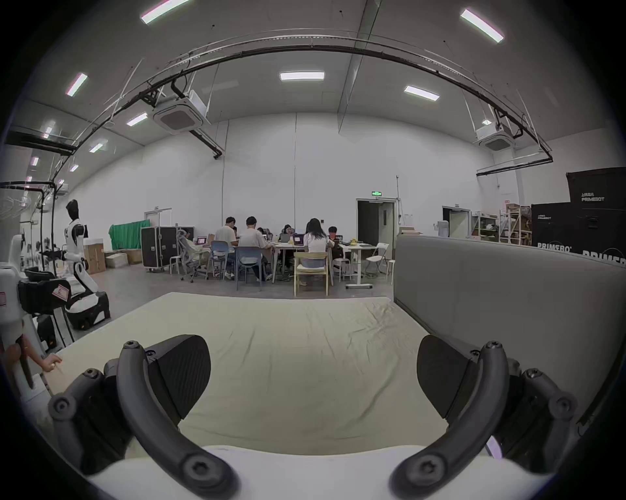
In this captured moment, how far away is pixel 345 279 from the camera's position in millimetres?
4065

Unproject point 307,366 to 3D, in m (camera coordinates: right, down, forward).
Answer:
(-0.021, 0.472, 0.660)

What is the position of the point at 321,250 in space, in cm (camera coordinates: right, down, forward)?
(14.0, 0.3, 298.1)

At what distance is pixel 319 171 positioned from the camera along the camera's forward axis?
590.0cm

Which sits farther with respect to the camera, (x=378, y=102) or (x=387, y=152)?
(x=387, y=152)

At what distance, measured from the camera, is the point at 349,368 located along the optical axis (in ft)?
2.07

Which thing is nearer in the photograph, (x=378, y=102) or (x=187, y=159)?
(x=378, y=102)

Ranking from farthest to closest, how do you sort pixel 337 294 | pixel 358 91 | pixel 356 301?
pixel 358 91 → pixel 337 294 → pixel 356 301

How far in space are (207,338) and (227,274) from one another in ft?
10.65

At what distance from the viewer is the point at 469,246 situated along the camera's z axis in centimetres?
56.2

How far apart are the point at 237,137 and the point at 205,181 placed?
78.95 inches

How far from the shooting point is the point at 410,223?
6179 millimetres

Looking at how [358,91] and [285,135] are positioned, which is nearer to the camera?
[358,91]

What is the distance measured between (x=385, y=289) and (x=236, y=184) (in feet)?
18.56

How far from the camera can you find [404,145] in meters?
5.85

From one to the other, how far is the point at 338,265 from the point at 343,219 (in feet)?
7.37

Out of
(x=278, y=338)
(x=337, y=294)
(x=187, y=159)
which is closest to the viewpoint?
(x=278, y=338)

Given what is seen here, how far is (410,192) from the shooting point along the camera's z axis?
19.923 ft

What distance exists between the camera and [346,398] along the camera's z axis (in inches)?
18.76

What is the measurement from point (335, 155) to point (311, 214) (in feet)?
7.33

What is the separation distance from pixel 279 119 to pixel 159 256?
6.03m

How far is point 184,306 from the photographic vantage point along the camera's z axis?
1149 mm

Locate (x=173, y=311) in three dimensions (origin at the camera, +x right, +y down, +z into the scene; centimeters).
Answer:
(-99.8, 43.9, 104.5)
